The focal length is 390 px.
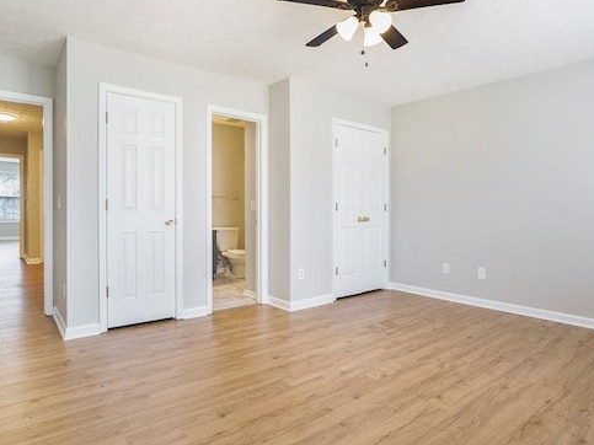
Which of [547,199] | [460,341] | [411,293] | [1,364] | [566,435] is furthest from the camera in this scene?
[411,293]

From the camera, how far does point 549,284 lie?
377 centimetres

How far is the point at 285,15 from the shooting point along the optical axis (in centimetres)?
266

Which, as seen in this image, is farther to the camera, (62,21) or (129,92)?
(129,92)

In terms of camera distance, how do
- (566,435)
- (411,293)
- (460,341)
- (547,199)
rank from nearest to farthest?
1. (566,435)
2. (460,341)
3. (547,199)
4. (411,293)

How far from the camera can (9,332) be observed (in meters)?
3.23

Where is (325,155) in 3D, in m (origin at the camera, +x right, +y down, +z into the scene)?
(0.32, -0.76, 4.36)

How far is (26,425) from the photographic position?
185 cm

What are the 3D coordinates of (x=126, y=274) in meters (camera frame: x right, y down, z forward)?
(-1.49, 0.45, 3.37)

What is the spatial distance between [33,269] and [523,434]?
7297mm

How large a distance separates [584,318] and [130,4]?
14.7 feet

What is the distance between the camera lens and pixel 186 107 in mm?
3677

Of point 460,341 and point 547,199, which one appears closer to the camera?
point 460,341

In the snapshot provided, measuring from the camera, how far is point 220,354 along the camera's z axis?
279 cm

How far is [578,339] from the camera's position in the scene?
3181 millimetres

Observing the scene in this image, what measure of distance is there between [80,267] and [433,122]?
4.08m

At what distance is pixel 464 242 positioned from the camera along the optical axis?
444 cm

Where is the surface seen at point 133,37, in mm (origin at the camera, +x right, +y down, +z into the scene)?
(-1291, -1462, 3015)

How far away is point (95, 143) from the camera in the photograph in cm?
318

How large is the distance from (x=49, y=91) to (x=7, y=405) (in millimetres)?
2881

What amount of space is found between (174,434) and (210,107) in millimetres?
2962

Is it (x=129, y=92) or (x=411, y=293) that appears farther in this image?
(x=411, y=293)

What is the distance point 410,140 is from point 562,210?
1.90 metres
